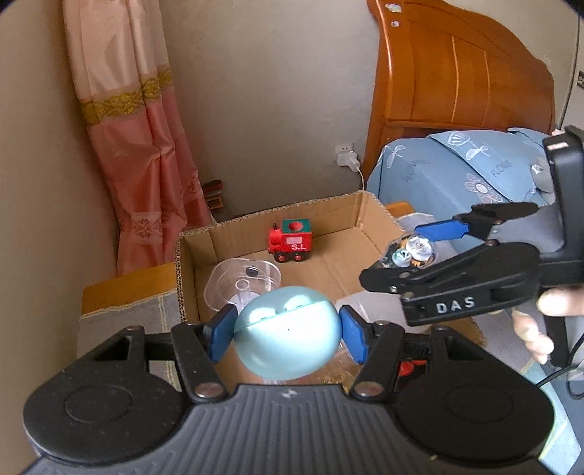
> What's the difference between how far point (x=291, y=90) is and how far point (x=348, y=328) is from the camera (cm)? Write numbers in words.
seventy-two centimetres
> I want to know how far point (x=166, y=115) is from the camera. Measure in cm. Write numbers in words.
fifty-six centimetres
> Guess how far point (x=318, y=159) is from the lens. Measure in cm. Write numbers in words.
one hundred eight centimetres
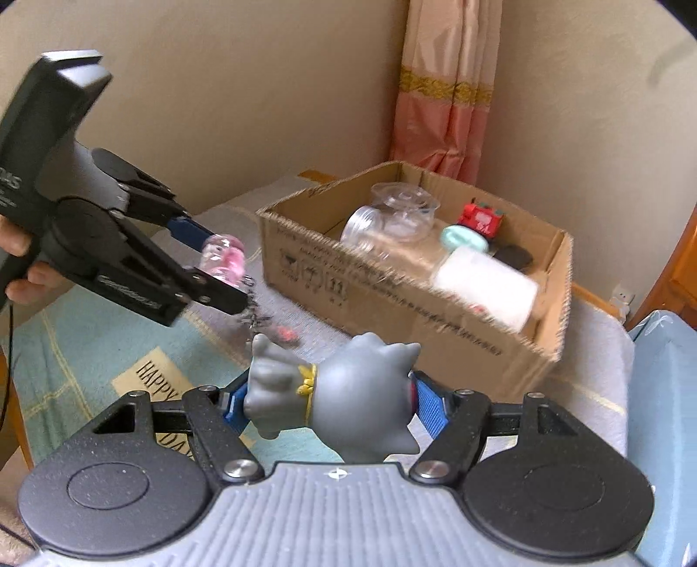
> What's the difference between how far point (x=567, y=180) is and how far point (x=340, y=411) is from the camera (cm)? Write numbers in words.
sixty-five centimetres
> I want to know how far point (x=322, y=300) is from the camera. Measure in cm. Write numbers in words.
twenty-six centimetres
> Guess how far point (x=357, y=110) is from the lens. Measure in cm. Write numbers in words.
sixty-five centimetres
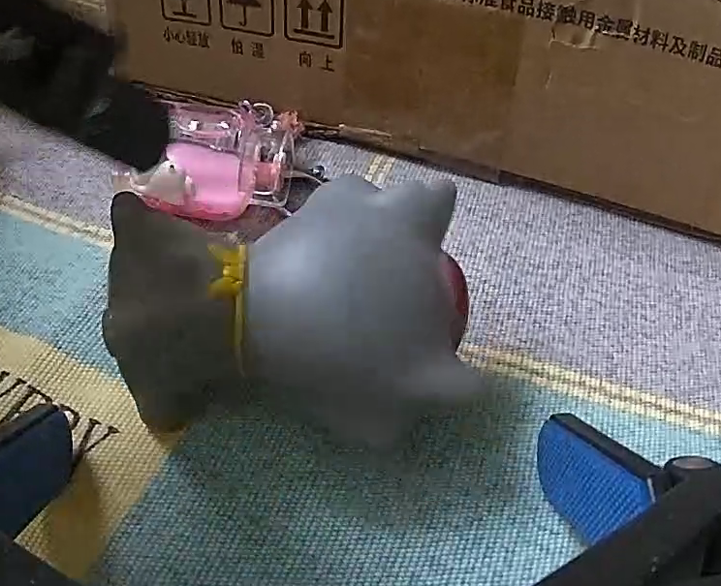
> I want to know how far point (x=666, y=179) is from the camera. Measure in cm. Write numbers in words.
twenty centimetres
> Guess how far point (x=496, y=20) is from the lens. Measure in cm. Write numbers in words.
nineteen centimetres
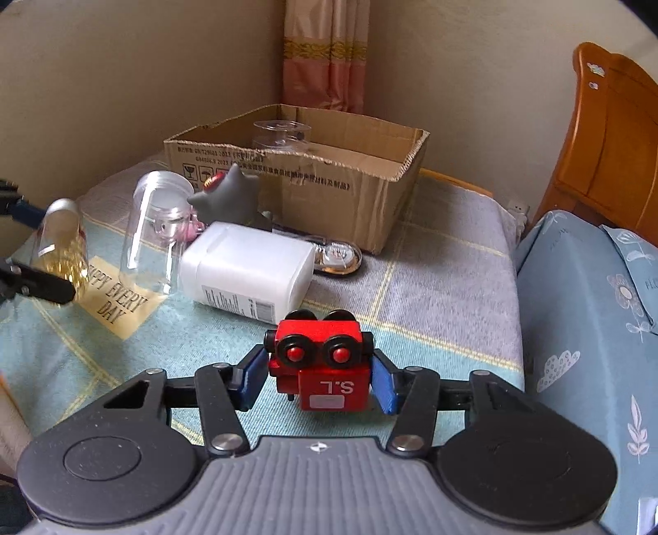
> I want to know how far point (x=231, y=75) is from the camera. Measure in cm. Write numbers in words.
fifty-nine centimetres
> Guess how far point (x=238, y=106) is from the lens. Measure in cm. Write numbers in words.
sixty-seven centimetres
